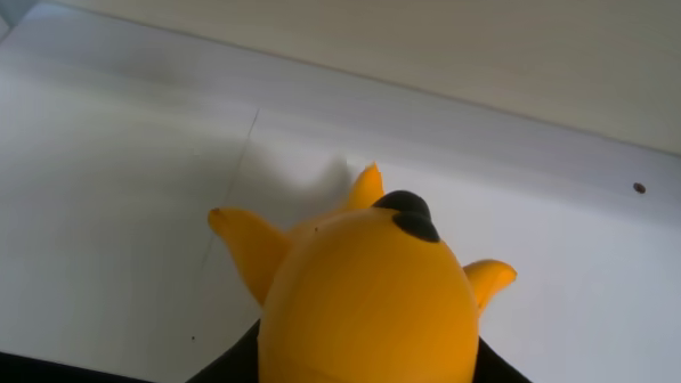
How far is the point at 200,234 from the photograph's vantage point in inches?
6.96

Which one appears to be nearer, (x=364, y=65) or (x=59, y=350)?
(x=59, y=350)

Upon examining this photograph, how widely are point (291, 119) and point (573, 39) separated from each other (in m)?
0.155

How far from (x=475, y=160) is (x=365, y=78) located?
85 millimetres

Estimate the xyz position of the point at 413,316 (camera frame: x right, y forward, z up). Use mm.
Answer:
(12, 62, -21)

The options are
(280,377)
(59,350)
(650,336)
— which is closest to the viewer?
(280,377)

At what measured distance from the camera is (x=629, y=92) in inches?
8.35

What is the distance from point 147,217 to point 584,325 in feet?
0.730

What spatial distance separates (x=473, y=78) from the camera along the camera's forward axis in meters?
0.223

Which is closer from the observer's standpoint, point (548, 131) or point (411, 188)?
point (411, 188)

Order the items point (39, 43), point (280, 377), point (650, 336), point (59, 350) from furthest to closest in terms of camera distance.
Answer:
point (39, 43) → point (650, 336) → point (59, 350) → point (280, 377)

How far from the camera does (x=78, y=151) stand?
0.615 ft

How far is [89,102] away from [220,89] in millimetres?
70

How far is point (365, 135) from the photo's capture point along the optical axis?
217mm

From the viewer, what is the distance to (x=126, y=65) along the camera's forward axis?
0.705 feet

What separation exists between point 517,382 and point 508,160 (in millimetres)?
188

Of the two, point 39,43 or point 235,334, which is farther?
point 39,43

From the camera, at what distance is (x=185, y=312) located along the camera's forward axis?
16.0 cm

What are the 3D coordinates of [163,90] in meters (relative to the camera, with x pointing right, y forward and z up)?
(-0.101, 0.211, 0.058)

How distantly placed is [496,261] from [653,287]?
0.097 m

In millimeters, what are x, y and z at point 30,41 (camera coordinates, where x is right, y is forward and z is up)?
(-181, 213, 87)

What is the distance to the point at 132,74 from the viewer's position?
213 mm

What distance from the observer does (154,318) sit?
15.7 cm
